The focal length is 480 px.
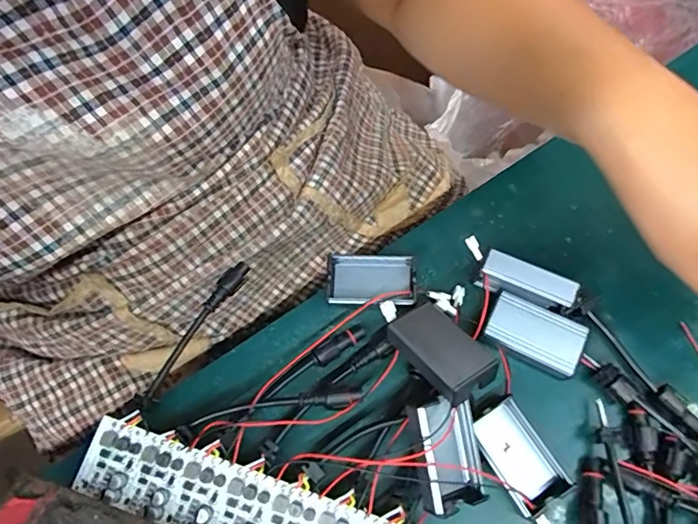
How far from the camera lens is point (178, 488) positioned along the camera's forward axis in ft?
0.789

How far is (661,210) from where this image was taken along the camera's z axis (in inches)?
7.91

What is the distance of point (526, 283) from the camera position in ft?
0.844

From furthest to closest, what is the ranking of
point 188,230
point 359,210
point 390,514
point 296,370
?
point 359,210, point 188,230, point 296,370, point 390,514

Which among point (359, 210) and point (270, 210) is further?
point (359, 210)

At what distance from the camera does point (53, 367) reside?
1.153 ft

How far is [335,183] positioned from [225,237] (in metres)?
0.086

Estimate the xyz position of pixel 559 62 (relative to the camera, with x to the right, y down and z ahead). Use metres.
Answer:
(0.102, -0.097, 0.235)

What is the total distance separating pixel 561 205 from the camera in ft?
0.981

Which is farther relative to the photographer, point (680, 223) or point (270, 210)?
point (270, 210)

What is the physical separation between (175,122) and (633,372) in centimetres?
27.1

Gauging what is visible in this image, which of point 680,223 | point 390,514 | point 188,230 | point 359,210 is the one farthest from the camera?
point 359,210

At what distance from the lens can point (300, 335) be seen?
0.283 meters

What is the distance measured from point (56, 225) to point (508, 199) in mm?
258

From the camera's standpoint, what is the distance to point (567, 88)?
0.230 m

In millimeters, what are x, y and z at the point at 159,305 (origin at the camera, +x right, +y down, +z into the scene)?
(-124, 28, 316)

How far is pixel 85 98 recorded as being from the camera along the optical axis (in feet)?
0.705

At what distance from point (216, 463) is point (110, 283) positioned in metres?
0.143

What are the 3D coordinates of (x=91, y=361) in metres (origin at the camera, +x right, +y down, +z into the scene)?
(-0.186, 0.072, 0.350)

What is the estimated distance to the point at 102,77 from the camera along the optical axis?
209mm

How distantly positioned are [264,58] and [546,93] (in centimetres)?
14.6

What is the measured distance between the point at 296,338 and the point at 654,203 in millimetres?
190

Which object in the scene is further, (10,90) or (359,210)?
(359,210)
